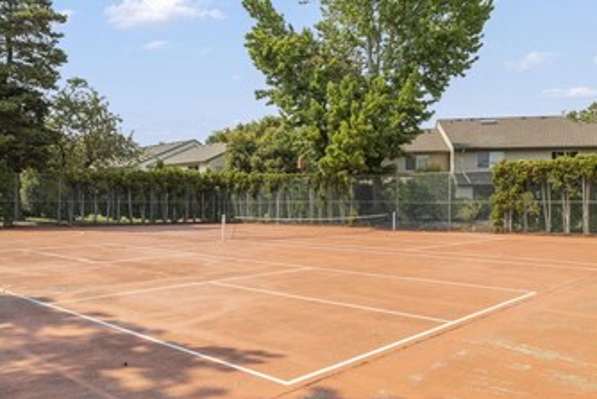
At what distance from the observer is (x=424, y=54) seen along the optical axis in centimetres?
3224

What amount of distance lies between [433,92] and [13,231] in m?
23.2

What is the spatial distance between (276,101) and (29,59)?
1535 cm

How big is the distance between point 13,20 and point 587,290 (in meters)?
34.1

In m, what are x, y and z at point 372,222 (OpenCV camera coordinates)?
(4.08, 1.31, 32.98)

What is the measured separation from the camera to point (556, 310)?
8582mm

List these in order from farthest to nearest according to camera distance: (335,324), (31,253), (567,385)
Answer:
(31,253) > (335,324) > (567,385)

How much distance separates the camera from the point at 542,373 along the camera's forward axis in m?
5.52

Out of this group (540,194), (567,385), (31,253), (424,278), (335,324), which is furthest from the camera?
(540,194)

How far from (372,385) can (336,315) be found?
2.84 meters

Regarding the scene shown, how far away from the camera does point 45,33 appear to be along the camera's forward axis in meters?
34.5

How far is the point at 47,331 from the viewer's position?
6.62 m

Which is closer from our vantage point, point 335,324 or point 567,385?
point 567,385

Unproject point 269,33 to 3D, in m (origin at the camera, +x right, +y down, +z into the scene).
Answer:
(-1.73, -9.41, 33.02)

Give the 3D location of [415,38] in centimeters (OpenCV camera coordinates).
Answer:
(626, -869, 3213)

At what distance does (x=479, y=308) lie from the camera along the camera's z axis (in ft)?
28.1

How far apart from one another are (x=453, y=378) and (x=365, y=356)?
0.93 m

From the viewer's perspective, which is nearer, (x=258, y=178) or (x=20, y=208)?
(x=20, y=208)

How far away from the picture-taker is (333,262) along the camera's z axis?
14.7m

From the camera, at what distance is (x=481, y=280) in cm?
1170

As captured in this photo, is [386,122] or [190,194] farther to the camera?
[190,194]

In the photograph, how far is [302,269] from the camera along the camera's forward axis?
13.1 metres

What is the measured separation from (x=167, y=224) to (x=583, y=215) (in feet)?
71.6
